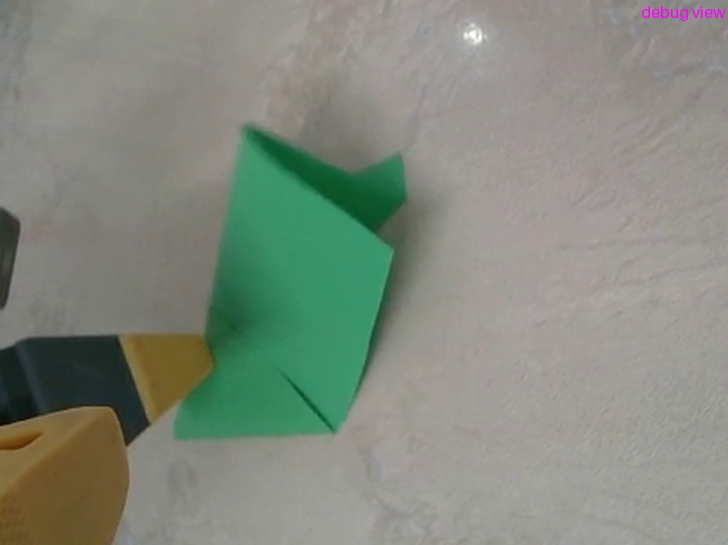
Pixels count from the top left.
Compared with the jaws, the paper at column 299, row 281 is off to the left.
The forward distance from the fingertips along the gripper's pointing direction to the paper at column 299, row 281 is 178 mm.
